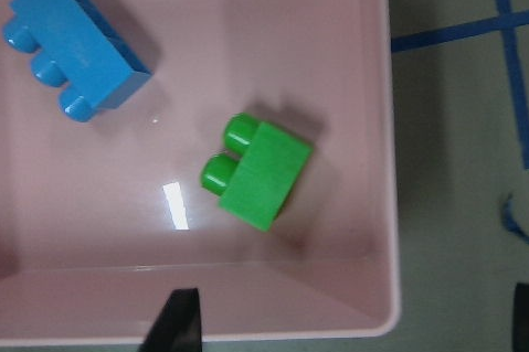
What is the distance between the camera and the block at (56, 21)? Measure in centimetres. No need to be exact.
Somewhere near 34 cm.
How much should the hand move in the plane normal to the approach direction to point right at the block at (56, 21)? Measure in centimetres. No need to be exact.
19 cm left and 10 cm up, roughly.
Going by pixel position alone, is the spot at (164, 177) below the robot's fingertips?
No.
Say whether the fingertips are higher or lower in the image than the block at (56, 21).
The fingertips are lower in the image.
